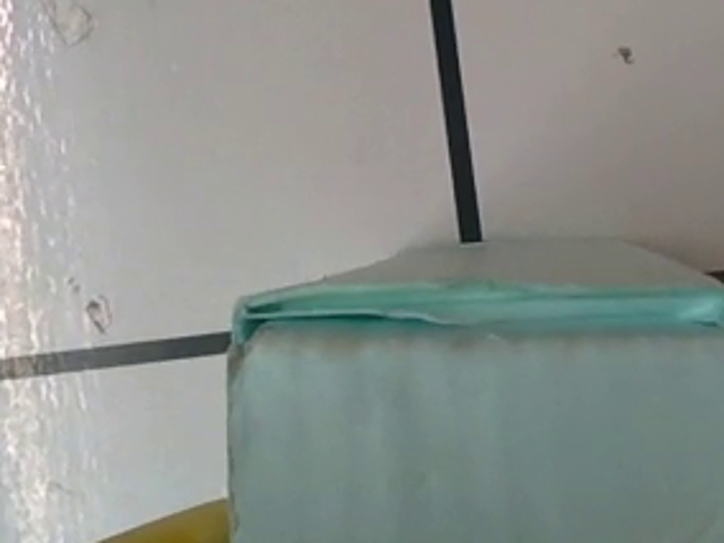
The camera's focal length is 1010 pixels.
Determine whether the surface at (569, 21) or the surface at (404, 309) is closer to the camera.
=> the surface at (404, 309)
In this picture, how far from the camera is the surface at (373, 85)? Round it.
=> 0.18 metres
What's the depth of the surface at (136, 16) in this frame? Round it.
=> 0.19 metres
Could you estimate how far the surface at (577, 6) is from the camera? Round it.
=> 0.17 metres
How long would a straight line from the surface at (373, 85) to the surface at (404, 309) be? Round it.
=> 0.11 metres
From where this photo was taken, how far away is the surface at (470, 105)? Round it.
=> 0.18 metres
